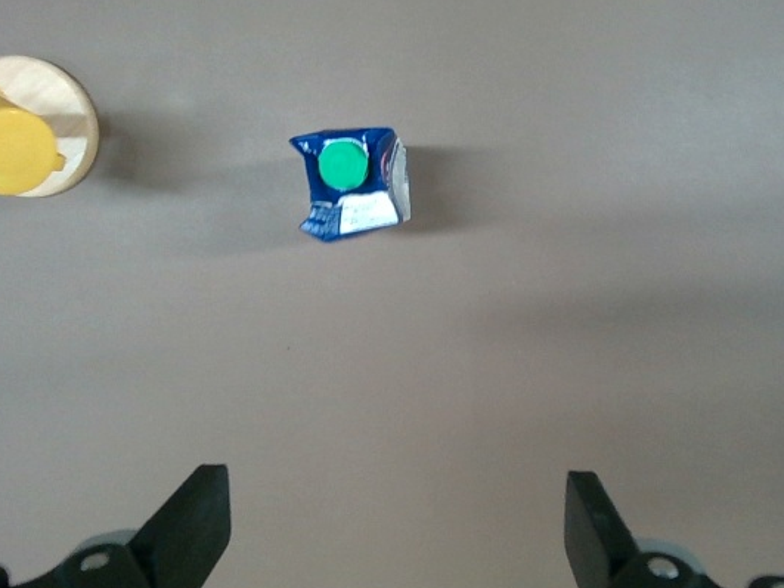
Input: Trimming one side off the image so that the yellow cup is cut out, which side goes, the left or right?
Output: left
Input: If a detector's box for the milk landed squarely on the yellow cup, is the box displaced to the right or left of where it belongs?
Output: left
